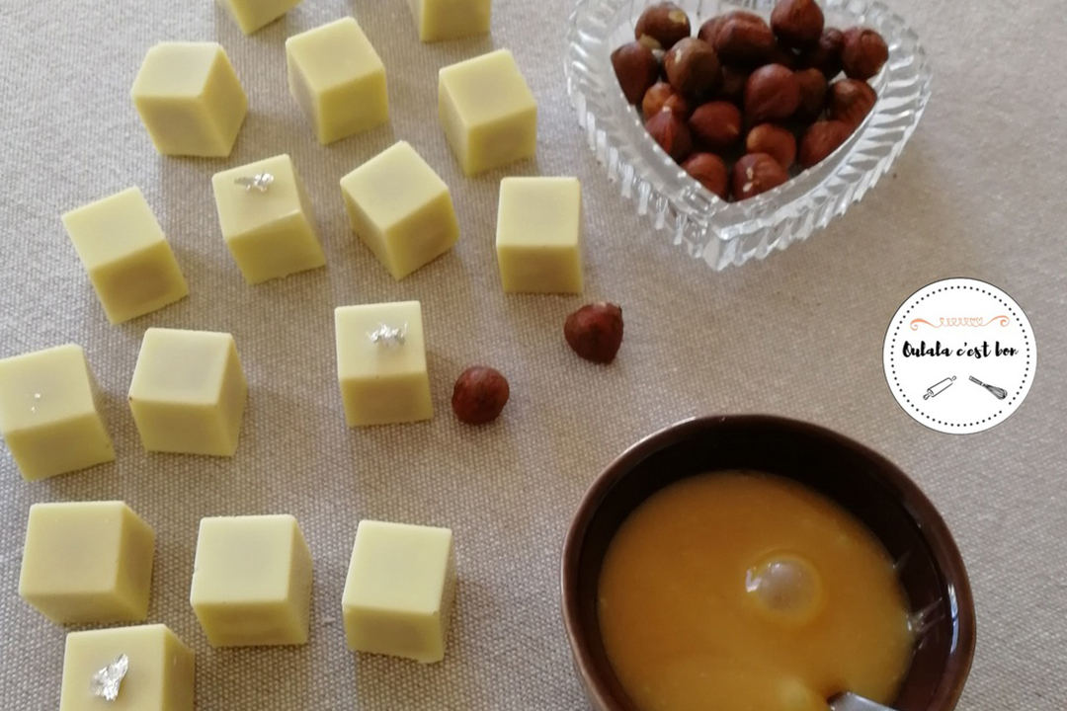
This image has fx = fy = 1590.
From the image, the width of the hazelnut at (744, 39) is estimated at 0.014 metres.
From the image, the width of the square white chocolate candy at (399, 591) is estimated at 0.025 metres.
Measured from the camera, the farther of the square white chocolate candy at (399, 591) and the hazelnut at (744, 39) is the hazelnut.
